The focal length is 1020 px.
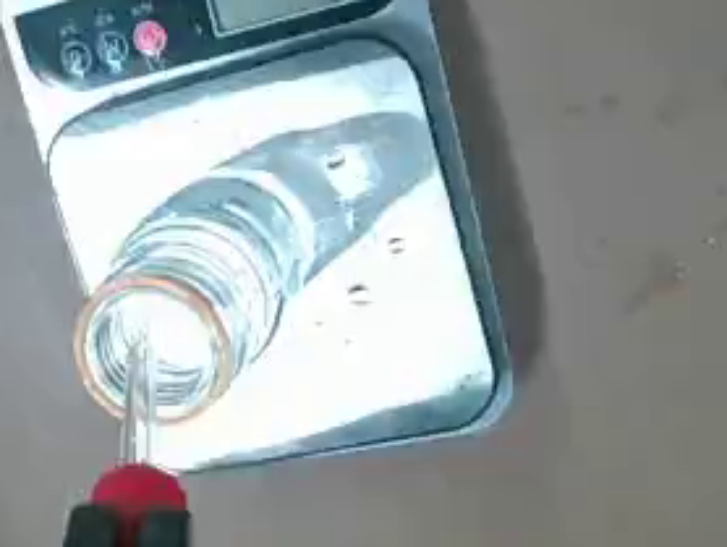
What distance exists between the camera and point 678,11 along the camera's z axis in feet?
1.155

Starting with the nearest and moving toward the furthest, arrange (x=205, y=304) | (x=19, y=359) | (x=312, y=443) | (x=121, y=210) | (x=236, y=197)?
1. (x=205, y=304)
2. (x=236, y=197)
3. (x=121, y=210)
4. (x=312, y=443)
5. (x=19, y=359)

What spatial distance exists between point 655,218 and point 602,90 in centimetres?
4.9

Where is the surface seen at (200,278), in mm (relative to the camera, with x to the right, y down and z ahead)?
(-43, 1, 261)

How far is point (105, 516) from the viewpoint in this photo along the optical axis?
0.142m

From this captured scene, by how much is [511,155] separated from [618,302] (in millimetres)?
66

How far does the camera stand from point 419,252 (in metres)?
0.350

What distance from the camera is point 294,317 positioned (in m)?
0.361

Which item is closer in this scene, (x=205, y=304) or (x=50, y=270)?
(x=205, y=304)

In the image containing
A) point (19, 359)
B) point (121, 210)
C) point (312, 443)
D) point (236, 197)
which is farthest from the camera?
point (19, 359)

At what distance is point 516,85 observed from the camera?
1.191 ft

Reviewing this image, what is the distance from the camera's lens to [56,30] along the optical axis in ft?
1.136

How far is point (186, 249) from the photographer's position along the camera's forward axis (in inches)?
10.67

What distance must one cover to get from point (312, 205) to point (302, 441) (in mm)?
91

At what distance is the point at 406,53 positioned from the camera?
0.339 m

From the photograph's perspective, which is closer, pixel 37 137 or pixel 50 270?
pixel 37 137

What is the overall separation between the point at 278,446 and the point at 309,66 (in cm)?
14.2

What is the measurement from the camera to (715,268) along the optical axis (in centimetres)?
37.9

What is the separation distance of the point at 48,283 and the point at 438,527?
7.23 inches

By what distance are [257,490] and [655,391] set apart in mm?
158

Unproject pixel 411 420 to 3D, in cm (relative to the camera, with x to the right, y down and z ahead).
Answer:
(1.6, 5.1, 37.1)

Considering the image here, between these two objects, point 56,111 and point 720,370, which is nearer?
point 56,111

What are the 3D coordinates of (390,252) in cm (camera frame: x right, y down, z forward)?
(0.8, -0.7, 35.1)
